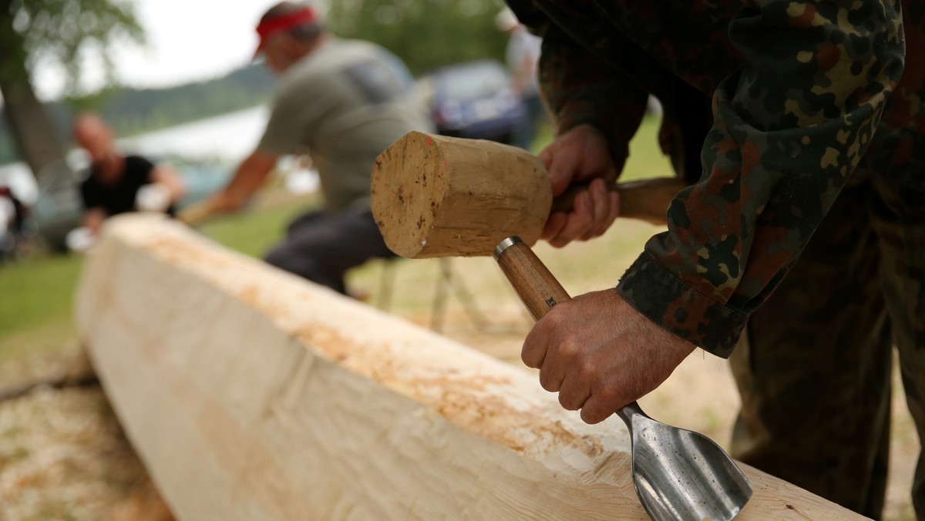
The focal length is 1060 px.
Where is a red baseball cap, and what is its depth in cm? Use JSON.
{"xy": [282, 24], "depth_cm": 347.0}
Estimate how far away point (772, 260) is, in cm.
159.6
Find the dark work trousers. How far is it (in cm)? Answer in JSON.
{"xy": [328, 246], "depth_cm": 320.3}
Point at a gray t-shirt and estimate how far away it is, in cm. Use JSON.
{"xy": [342, 116], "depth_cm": 343.0}
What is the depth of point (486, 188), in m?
1.74
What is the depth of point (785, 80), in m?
1.57
